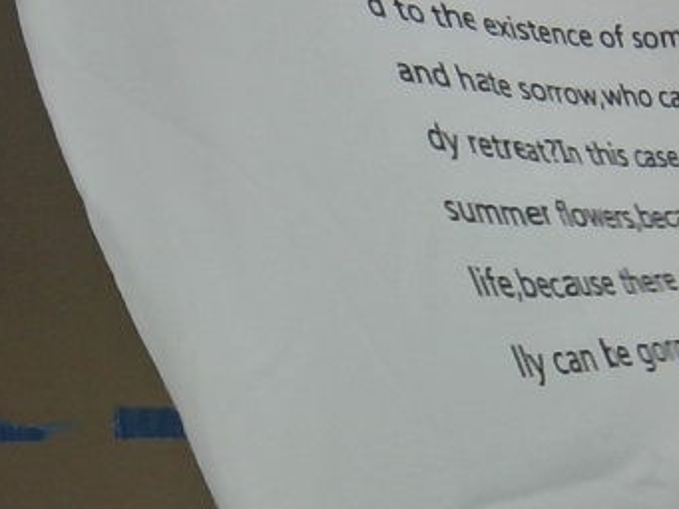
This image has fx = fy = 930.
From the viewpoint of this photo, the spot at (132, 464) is 11.4 in away.
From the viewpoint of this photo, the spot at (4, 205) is 11.3 in away.
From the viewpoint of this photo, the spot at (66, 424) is 11.2 in away.
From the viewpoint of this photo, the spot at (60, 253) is 11.4 in away.
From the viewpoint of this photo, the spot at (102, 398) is 11.3 in away.
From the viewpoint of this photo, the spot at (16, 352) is 11.1 in away.
